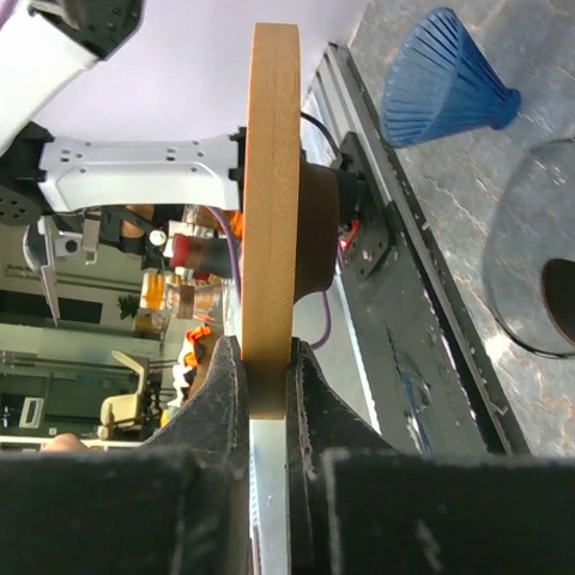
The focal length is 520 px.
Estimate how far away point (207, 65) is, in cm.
76.0
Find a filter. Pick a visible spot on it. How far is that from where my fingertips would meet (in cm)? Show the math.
Where the fingertips would meet: at (269, 349), depth ≈ 14.9 cm
Filter: at (446, 98), depth ≈ 32.6 cm
Forward = object depth - fingertip depth = 32.6 - 14.9 = 17.7 cm
Right of the fingertips ≈ 10.9 cm
Down from the fingertips ≈ -13.8 cm
Distance = sqrt(forward^2 + right^2 + down^2) = sqrt(17.7^2 + 10.9^2 + (-13.8)^2) = 25.0 cm
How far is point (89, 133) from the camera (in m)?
0.819
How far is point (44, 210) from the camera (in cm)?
51.8
